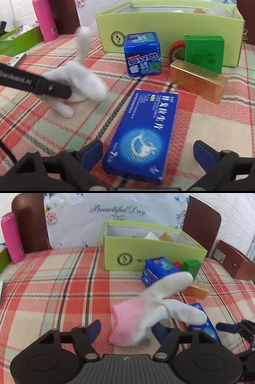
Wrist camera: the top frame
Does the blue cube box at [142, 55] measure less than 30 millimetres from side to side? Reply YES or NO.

NO

